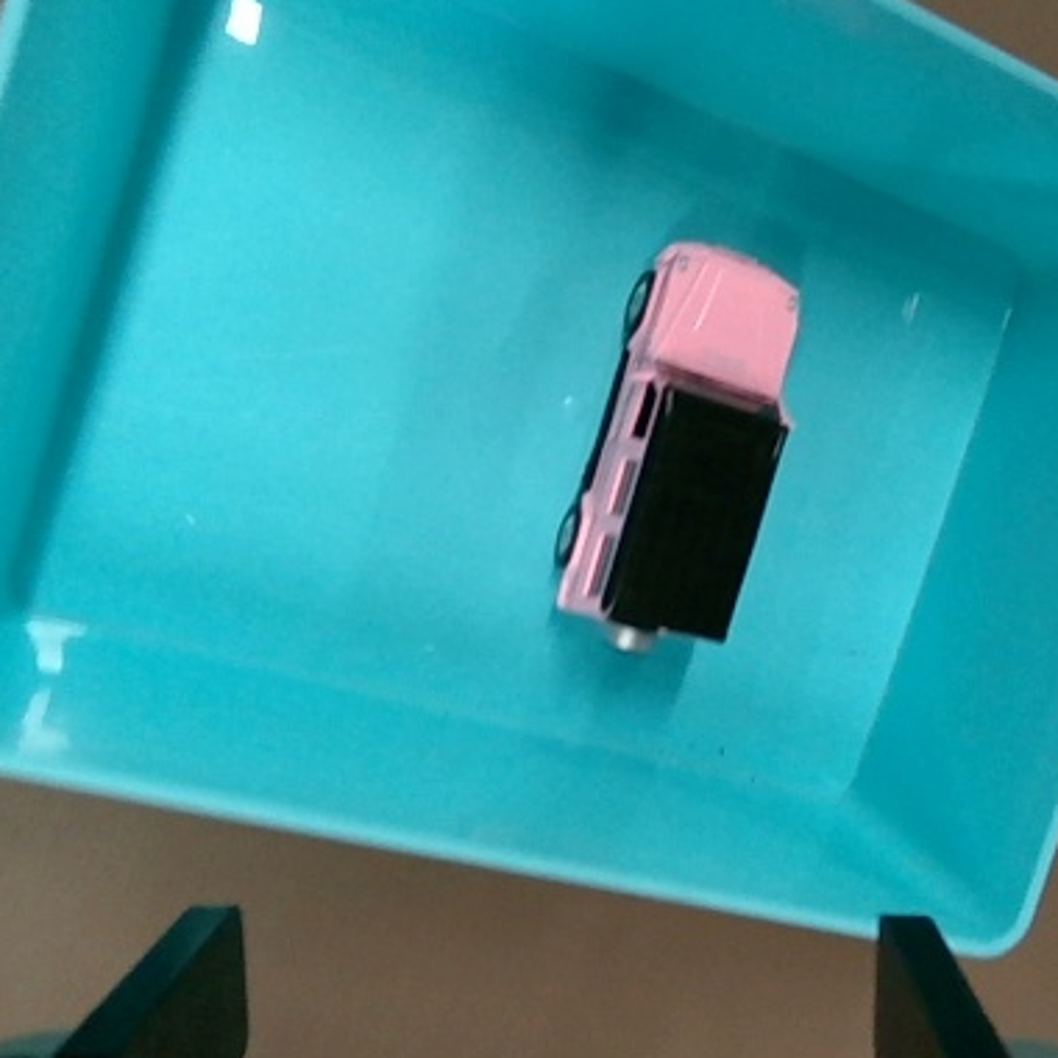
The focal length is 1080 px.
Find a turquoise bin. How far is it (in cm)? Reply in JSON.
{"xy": [335, 154], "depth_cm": 33.4}
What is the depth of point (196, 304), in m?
0.329
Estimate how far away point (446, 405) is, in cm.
35.6
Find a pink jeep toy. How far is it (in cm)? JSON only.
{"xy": [655, 535], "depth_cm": 33.2}
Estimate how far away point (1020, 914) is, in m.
0.318
